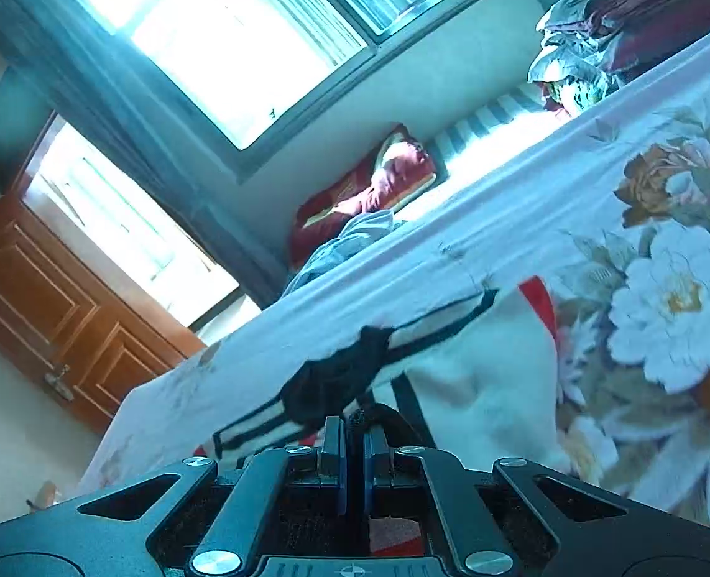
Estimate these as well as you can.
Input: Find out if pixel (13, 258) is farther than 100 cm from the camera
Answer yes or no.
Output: yes
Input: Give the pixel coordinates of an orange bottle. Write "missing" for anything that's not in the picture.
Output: missing
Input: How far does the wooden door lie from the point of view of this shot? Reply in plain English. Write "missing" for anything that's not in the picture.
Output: The depth is 219 cm.
